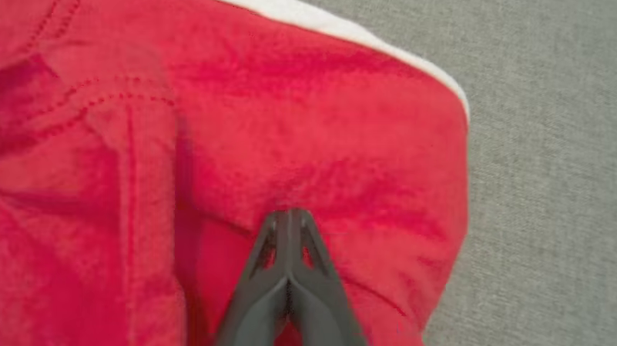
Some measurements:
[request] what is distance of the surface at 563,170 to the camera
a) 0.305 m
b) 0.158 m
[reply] b) 0.158 m
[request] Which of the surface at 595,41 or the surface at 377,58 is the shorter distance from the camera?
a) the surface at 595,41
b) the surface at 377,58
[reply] b) the surface at 377,58
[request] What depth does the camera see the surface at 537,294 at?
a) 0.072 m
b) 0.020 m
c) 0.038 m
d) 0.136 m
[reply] d) 0.136 m
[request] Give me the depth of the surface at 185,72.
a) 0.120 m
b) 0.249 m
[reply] a) 0.120 m
